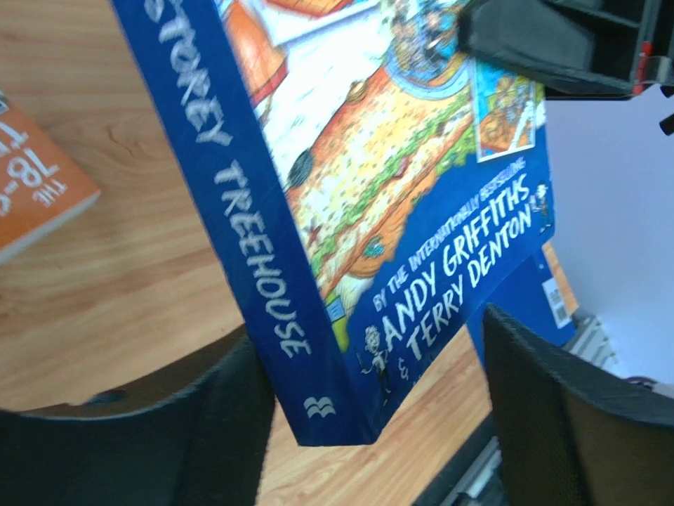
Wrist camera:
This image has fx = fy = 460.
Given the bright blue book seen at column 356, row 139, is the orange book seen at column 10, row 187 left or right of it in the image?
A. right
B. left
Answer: B
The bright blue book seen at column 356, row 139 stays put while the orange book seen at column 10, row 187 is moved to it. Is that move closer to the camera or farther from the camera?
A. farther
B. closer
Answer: B
